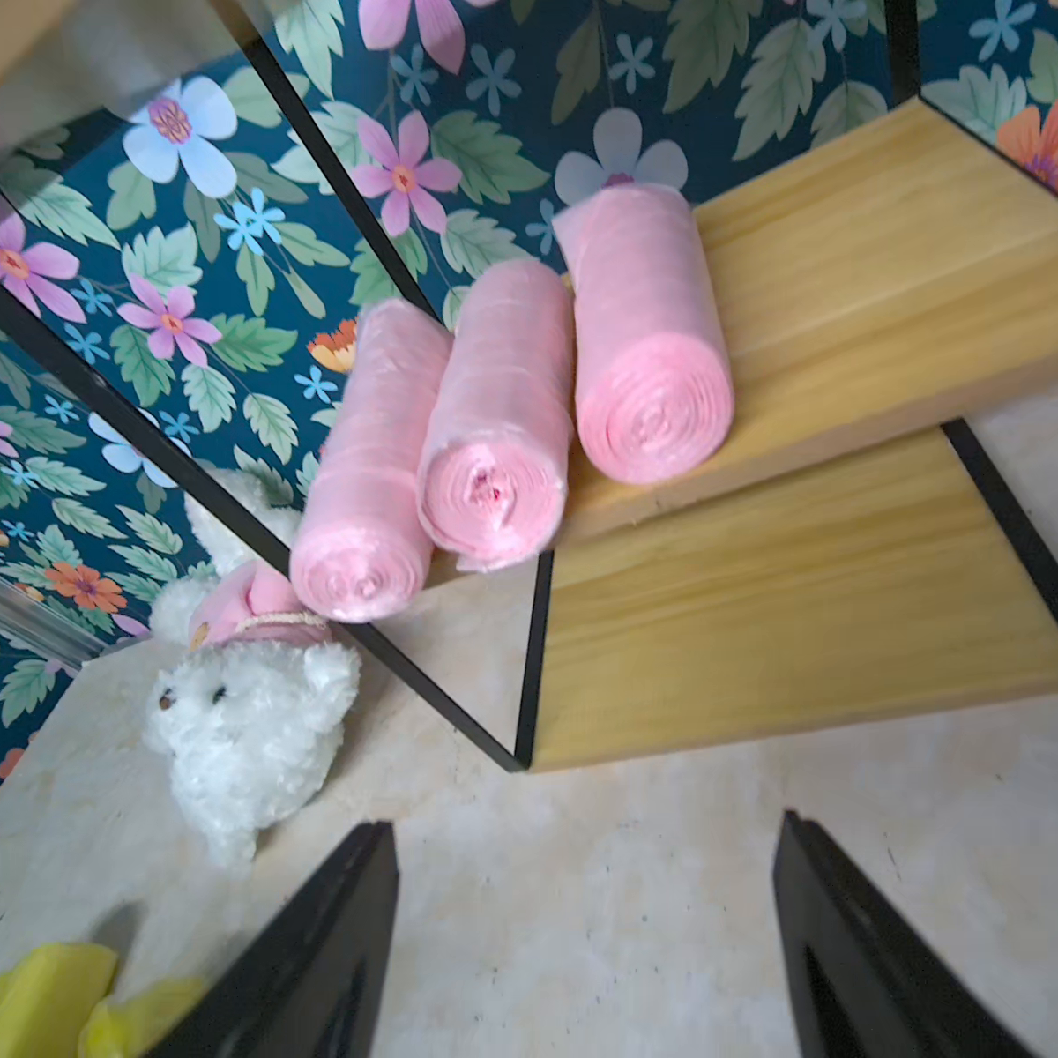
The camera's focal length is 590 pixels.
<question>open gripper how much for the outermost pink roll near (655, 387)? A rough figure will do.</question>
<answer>roughly 0.04 m</answer>
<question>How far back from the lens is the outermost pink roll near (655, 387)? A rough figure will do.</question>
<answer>roughly 0.17 m</answer>
